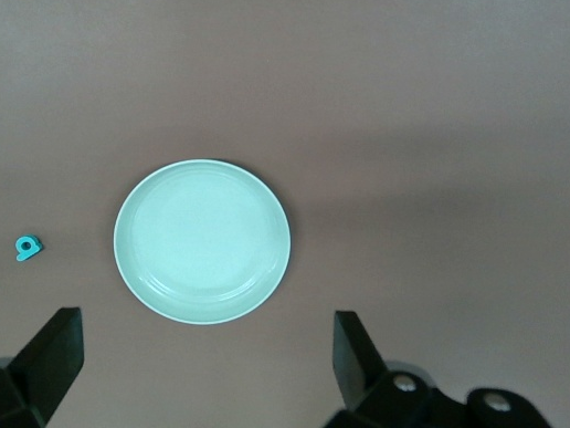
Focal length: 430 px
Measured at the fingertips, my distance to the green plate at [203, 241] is 0.34 m.
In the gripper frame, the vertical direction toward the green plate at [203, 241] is down.
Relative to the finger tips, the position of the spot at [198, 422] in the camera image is lower.
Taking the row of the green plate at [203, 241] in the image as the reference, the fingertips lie below it.
